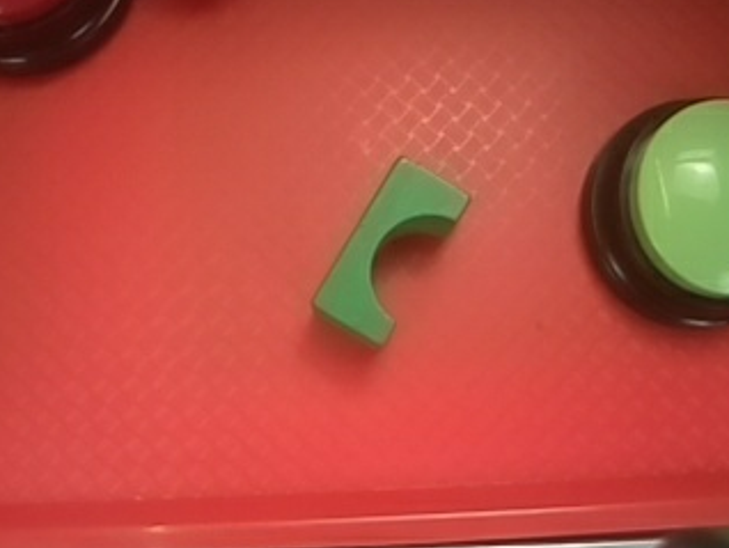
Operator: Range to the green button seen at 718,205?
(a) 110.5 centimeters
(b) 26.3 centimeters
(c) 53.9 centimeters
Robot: b
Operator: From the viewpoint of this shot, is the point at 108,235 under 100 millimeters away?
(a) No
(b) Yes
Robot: a
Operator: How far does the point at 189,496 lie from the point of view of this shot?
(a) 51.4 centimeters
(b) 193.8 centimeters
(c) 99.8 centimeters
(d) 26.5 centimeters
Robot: d
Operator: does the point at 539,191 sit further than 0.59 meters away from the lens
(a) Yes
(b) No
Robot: b
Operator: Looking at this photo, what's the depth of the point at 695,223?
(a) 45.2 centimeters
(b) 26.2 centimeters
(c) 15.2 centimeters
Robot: b
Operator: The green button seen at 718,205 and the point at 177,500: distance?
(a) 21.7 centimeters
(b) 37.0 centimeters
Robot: a
